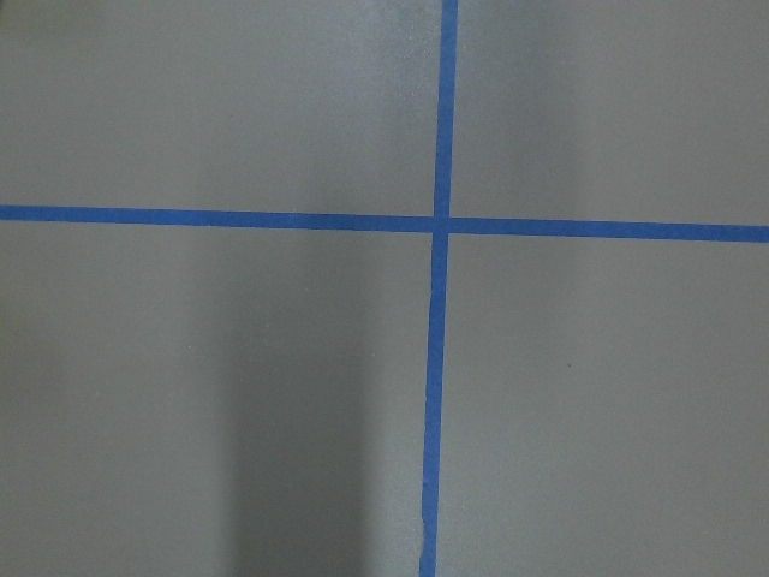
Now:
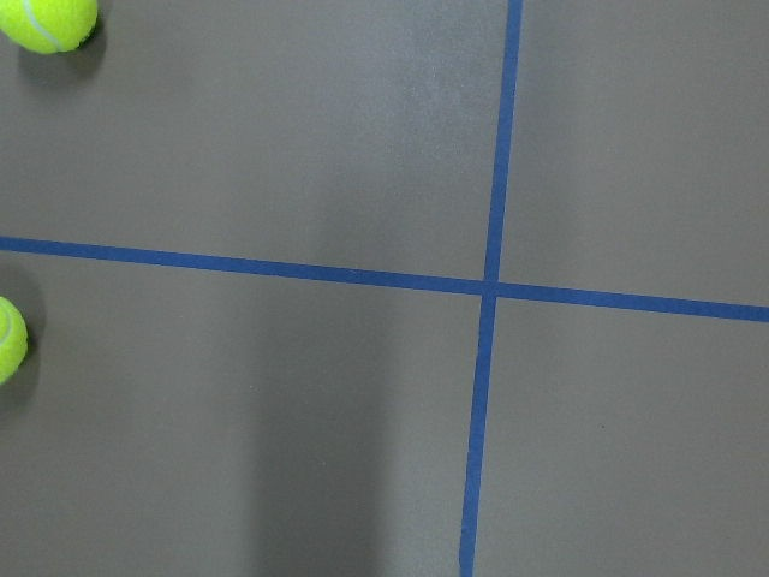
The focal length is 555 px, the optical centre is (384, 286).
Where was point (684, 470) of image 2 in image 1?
[658, 407]
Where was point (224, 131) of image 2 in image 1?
[142, 70]
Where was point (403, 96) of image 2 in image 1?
[335, 18]
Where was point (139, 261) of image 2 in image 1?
[62, 219]
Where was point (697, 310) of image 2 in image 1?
[667, 234]
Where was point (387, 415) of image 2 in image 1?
[338, 367]
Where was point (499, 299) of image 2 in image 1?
[451, 236]
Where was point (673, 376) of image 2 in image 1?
[643, 307]
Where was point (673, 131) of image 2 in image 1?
[635, 37]
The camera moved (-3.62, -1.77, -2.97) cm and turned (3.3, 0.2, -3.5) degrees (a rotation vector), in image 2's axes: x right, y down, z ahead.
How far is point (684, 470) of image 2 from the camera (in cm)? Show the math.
Match in image 1: (658, 407)
Lens distortion: small
Without the rotation = (658, 407) rotated by (-3.3, -0.2, 3.5) degrees = (651, 457)
Parallax in x = 651 − 684 = -33 px
Pixels from centre = 651 − 384 = 267 px
Depth = (focal length × move right − pixels from centre × move ahead) / parallax = (555 × (-3.62) − 267 × (-2.97)) / (-33) = (-2009.1 − (-792.99)) / (-33) = -1216.11 / (-33) = 36.9 cm
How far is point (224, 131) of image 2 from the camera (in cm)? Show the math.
Match in image 1: (142, 70)
Lens distortion: small
Without the rotation = (142, 70) rotated by (-3.3, -0.2, 3.5) degrees = (157, 92)
Parallax in x = 157 − 224 = -67 px
Pixels from centre = 157 − 384 = -227 px
Depth = (focal length × move right − pixels from centre × move ahead) / parallax = (555 × (-3.62) − (-227) × (-2.97)) / (-67) = (-2009.1 − 674.19) / (-67) = -2683.29 / (-67) = 40.0 cm
